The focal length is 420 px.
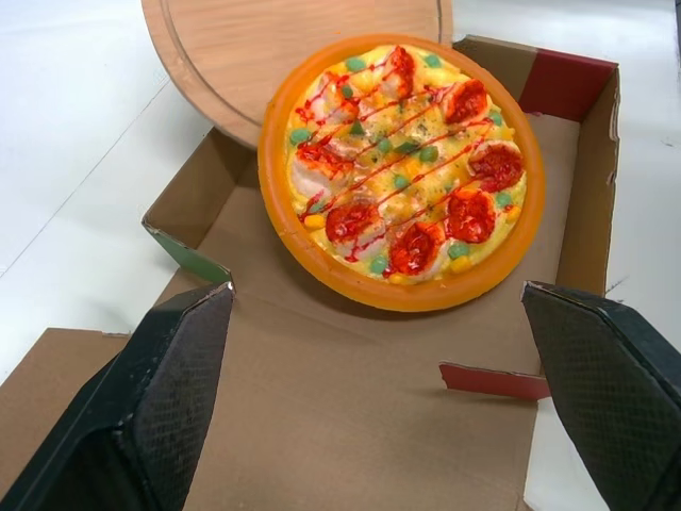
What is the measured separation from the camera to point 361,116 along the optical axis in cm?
24.9

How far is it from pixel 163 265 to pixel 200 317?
20.5 cm

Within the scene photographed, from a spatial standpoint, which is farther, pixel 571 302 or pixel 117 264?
pixel 117 264

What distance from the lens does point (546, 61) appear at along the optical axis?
0.285m

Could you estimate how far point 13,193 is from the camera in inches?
12.08

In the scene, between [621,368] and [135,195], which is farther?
[135,195]

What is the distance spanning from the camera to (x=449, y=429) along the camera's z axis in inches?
8.07

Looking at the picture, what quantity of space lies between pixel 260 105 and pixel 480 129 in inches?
5.33

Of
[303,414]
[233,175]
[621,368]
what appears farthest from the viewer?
[233,175]

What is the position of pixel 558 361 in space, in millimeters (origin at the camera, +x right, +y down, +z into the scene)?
(45, 22, 87)

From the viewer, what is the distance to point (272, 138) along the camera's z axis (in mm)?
241

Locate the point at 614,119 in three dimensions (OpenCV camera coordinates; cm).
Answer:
(16.2, -8.3, 25.0)

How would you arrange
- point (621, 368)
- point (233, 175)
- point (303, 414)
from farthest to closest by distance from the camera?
1. point (233, 175)
2. point (303, 414)
3. point (621, 368)

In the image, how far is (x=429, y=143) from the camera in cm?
24.8

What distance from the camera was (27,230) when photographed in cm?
28.8

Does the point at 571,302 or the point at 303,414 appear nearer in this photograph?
the point at 571,302

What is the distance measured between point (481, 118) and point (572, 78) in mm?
91

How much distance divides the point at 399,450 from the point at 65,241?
252 millimetres

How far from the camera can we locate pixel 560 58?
27.9cm

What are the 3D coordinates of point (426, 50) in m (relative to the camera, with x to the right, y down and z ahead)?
(0.052, -0.130, 0.263)

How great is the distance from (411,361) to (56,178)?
29.1 centimetres

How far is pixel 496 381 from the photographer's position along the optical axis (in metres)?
0.197
